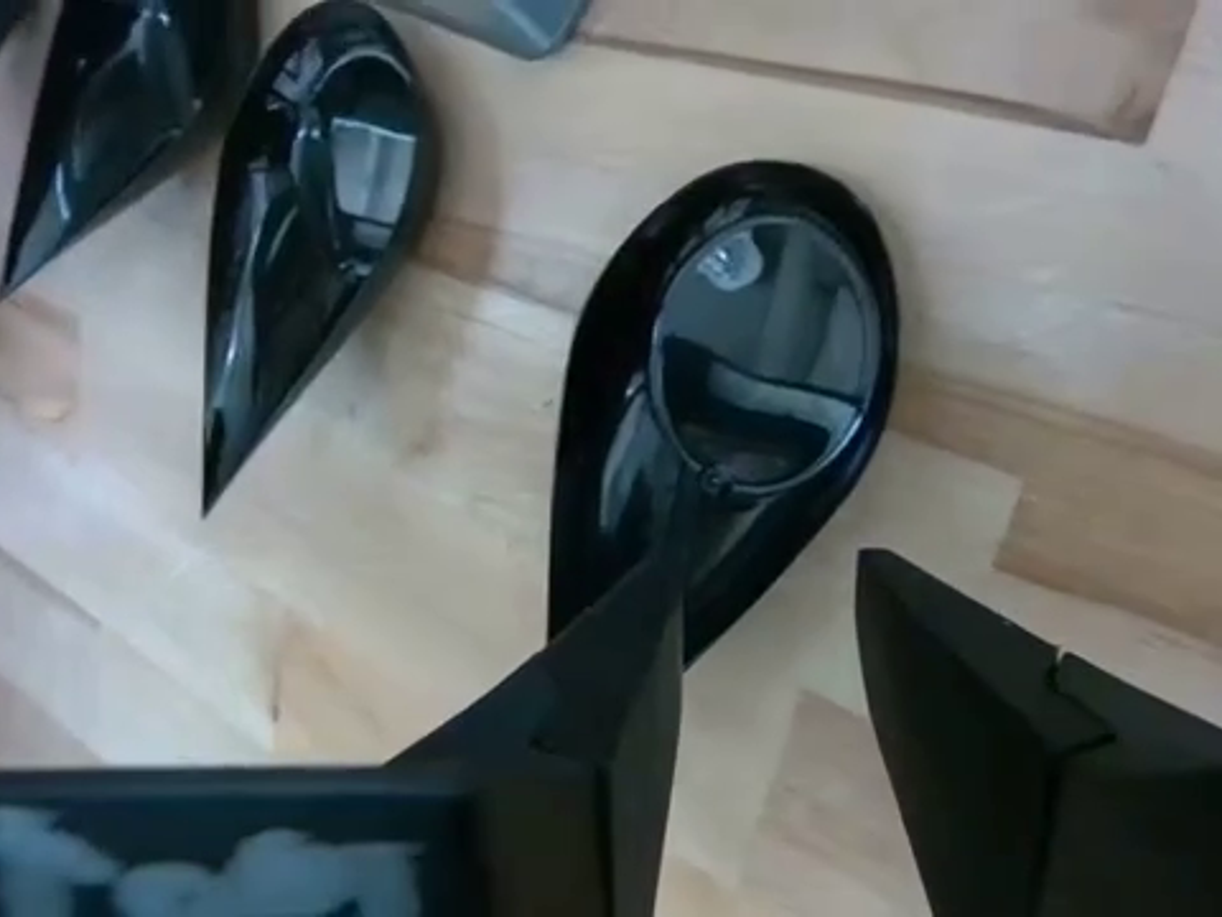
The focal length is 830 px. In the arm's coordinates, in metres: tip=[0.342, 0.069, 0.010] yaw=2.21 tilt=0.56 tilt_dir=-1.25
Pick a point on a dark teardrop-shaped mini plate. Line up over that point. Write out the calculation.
Dark teardrop-shaped mini plate: at (625, 467)
Spot straight below the gripper: (848, 559)
Error right in the picture ≈ -0.033 m
Error up in the picture ≈ 0.013 m
Picture right, in the arm's axes = (cos(yaw), sin(yaw)) = (cos(2.21), sin(2.21)) = (-0.597, 0.803)
Picture up, in the arm's axes = (-sin(yaw), cos(yaw)) = (-0.803, -0.597)
Move = error right × picture right + error up × picture up = -0.033 × (-0.597, 0.803) + 0.013 × (-0.803, -0.597) = (0.009, -0.034) m
Target = tip + move = (0.342, 0.069) + (0.009, -0.034) = (0.351, 0.035) m
Length of the move = √(0.009² + (-0.034)²) = 0.035 m
Lined up before the move (within 0.02 m)? 0.035 ≥ 0.02, so no
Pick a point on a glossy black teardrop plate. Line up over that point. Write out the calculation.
Glossy black teardrop plate: at (332, 156)
Spot straight below the gripper: (848, 559)
Error right in the picture ≈ -0.098 m
Error up in the picture ≈ 0.066 m
Picture right, in the arm's axes = (cos(yaw), sin(yaw)) = (cos(2.21), sin(2.21)) = (-0.597, 0.803)
Picture up, in the arm's axes = (-sin(yaw), cos(yaw)) = (-0.803, -0.597)
Move = error right × picture right + error up × picture up = -0.098 × (-0.597, 0.803) + 0.066 × (-0.803, -0.597) = (0.006, -0.118) m
Target = tip + move = (0.342, 0.069) + (0.006, -0.118) = (0.348, -0.049) m
Length of the move = √(0.006² + (-0.118)²) = 0.118 m
Lined up before the move (within 0.02 m)? 0.118 ≥ 0.02, so no
